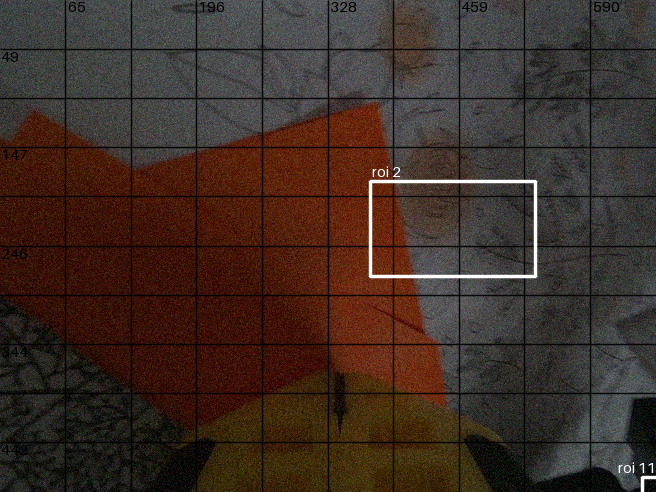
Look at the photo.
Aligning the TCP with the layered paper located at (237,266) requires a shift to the left.
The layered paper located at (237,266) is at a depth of 0.079 m.
